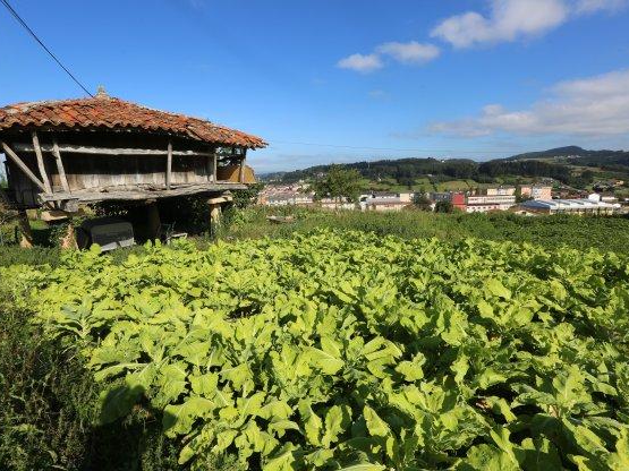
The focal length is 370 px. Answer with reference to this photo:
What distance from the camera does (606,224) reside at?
23.9 metres

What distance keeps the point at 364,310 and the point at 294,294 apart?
774 millimetres

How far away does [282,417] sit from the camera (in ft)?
7.39

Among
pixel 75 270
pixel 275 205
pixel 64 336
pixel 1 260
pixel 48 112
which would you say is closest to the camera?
pixel 64 336

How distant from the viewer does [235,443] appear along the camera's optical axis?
2208mm

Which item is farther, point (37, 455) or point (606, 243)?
point (606, 243)

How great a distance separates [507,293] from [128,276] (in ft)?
14.4

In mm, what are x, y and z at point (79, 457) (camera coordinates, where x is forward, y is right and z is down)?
(2634, -1691, 1605)

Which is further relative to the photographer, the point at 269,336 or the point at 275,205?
the point at 275,205

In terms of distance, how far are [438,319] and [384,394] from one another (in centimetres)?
89

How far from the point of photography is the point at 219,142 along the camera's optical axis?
1266cm

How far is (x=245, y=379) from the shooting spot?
2.53 meters

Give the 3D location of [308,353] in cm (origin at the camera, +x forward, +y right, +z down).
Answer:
(262, -4, 83)

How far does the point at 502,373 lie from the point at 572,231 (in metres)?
22.1

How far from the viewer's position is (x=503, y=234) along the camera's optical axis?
20.4m

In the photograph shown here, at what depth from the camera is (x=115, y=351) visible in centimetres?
299

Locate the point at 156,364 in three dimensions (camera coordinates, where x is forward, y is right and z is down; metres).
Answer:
(2.77, -1.19, 0.97)

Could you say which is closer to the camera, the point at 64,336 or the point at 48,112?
the point at 64,336

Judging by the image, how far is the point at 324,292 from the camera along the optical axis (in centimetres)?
423

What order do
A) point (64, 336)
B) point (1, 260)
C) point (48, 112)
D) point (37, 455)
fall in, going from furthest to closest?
point (48, 112) → point (1, 260) → point (64, 336) → point (37, 455)

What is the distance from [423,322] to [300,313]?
3.44 feet

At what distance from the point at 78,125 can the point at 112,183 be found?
2.27 metres

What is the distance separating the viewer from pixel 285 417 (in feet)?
7.42
